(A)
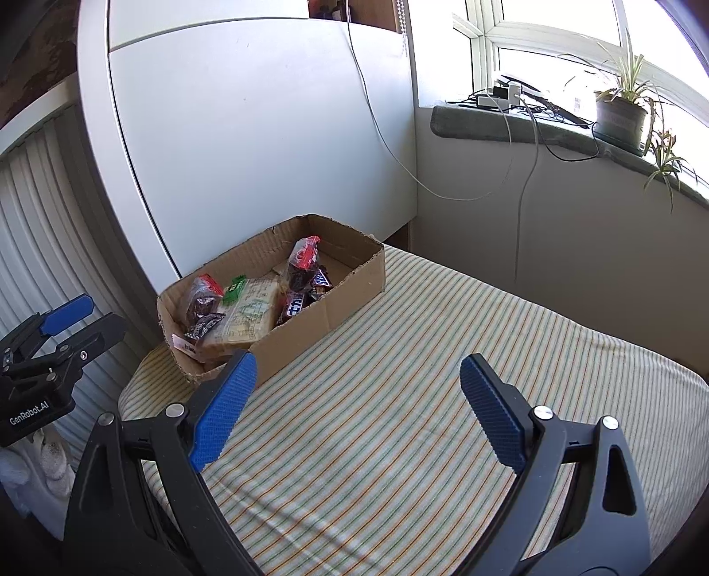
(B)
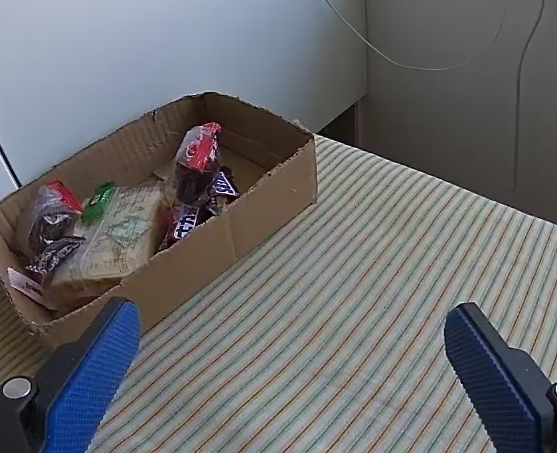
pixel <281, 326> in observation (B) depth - 270 mm
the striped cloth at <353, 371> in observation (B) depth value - 240 mm
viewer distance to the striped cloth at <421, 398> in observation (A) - 229 mm
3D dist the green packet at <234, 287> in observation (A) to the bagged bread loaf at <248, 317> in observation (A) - 57 mm
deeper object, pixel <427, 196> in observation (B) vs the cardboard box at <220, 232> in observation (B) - pixel <427, 196> in observation (B)
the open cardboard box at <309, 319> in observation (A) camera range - 260 mm
